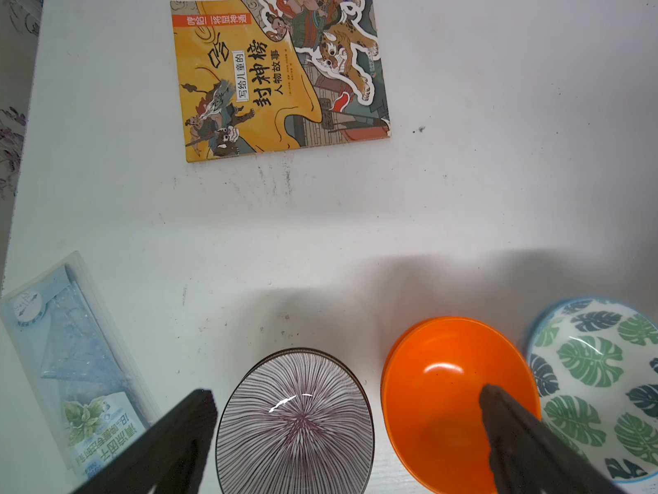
The horizontal and vertical correction to target the picture book is 7.8 centimeters left and 11.0 centimeters up.
Measured along the approach axis, the fingertips are short of the picture book by 30.5 centimeters.
Relative to the jaws, the side-to-side position of the floral bowl near column 603, row 361 is 22.9 centimeters right.
The floral bowl near column 603, row 361 lies ahead of the gripper tips, along the gripper axis, by 11.4 centimeters.
